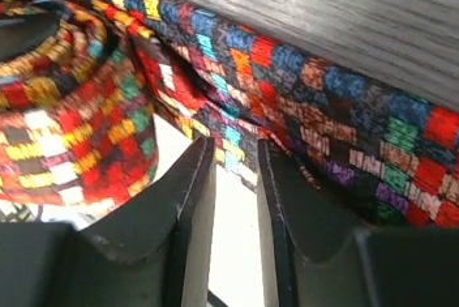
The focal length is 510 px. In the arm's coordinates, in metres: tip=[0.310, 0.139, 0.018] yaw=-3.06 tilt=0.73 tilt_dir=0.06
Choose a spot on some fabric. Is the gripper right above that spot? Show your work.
Fabric: pixel (55, 129)
Going straight down, the gripper lands at: (240, 143)
Error right in the image ~ -0.037 m
Error up in the image ~ 0.008 m
Image right, in the arm's axes = (cos(yaw), sin(yaw)) = (cos(-3.06), sin(-3.06)) = (-0.997, -0.082)
Image up, in the arm's axes = (-sin(yaw), cos(yaw)) = (0.082, -0.997)
Move = error right * image right + error up * image up = -0.037 * (-0.997, -0.082) + 0.008 * (0.082, -0.997) = (0.038, -0.005) m
Target = tip + move = (0.310, 0.139) + (0.038, -0.005) = (0.348, 0.134) m
Length of the move = sqrt(0.038**2 + (-0.005)**2) = 0.038 m
Lined up (within 0.02 m)? 0.038 >= 0.02, so no
